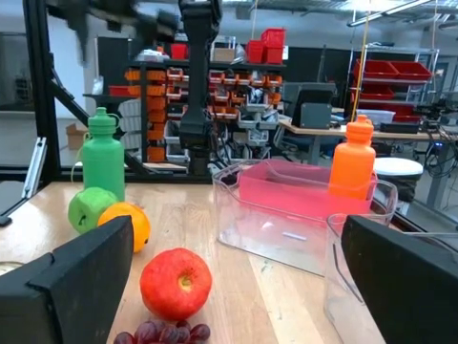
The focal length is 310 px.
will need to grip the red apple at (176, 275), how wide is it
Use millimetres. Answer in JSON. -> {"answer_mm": 70}
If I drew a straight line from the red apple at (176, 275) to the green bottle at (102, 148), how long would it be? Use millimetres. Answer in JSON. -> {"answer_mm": 283}
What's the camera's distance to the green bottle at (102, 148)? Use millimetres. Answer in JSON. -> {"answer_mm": 503}
